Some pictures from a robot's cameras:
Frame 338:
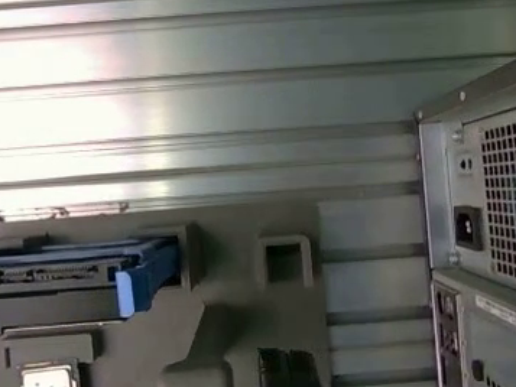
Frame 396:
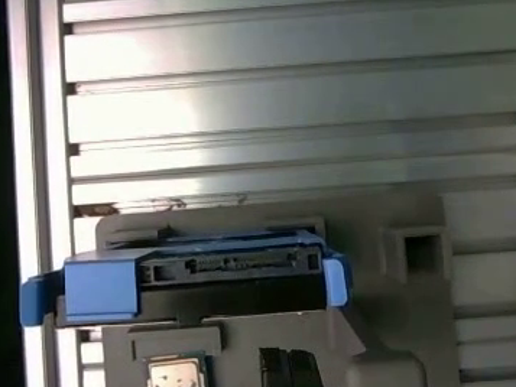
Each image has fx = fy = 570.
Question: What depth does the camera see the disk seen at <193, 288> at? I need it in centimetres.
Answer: 21.1 cm

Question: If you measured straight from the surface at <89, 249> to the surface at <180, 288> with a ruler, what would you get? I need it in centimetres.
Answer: 17.3 cm

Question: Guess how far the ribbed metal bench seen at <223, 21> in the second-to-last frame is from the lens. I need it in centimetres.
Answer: 36.8 cm

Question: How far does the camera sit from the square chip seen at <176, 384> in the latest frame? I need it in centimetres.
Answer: 34.6 cm

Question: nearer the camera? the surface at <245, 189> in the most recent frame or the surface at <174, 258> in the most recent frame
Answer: The surface at <174, 258> in the most recent frame

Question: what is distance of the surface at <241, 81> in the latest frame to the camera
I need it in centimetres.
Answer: 36.4 cm

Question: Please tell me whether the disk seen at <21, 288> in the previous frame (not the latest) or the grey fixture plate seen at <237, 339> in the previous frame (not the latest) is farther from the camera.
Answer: The grey fixture plate

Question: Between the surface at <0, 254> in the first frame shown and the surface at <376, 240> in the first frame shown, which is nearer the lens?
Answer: The surface at <0, 254> in the first frame shown

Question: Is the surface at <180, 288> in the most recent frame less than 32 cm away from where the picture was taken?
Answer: Yes

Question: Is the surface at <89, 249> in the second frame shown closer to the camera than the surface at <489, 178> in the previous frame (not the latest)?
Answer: No

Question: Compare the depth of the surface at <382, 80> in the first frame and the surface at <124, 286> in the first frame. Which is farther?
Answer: The surface at <382, 80> in the first frame

